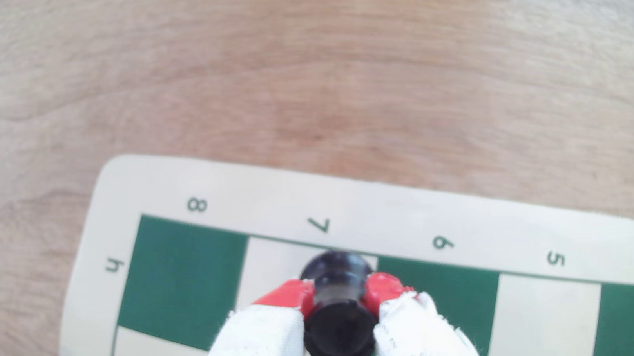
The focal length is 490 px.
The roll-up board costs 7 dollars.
please estimate depth for the spot at (339,329)
Use mm. Number only.
101
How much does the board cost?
The board costs 7 dollars.
Tell me the distance between the spot at (227,281) and the spot at (339,329). Use mm. Number only.
48
If you measured from the camera, would the spot at (377,301) or the spot at (568,175) be closer?
spot at (377,301)
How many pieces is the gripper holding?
The gripper is holding one piece.
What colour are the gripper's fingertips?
The gripper's fingertips are red.
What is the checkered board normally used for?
Playing chess
